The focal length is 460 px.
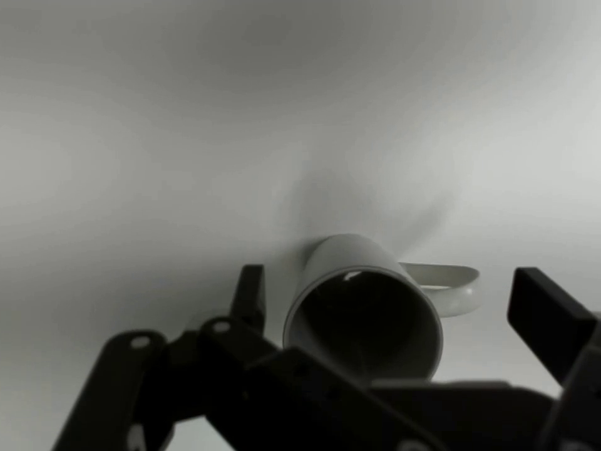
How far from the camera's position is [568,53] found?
0.324 meters

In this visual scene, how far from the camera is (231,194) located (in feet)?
1.159

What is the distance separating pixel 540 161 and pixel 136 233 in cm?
31.3

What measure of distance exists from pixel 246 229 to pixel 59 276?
15.9cm

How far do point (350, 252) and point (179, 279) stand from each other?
162 millimetres

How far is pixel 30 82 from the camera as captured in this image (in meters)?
0.349

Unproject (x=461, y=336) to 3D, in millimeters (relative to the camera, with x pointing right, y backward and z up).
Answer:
(130, -369, -89)

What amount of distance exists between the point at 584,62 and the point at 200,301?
13.25 inches

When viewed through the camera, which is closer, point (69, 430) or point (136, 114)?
point (69, 430)

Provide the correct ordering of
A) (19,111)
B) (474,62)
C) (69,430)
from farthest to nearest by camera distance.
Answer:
(19,111) > (474,62) > (69,430)

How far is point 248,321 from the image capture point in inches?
4.94

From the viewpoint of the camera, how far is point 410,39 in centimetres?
32.8

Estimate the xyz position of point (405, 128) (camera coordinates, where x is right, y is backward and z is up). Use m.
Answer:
(0.078, -0.339, 0.072)

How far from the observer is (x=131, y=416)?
86 mm

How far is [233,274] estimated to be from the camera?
0.366m

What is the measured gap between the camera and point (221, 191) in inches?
13.90

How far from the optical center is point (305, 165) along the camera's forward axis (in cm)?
34.8

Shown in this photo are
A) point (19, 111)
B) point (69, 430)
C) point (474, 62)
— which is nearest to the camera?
point (69, 430)

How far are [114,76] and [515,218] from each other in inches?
12.60

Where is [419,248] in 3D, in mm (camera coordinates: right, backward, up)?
(93, -356, -18)

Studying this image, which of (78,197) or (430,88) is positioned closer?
(430,88)

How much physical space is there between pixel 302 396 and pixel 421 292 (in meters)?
0.145
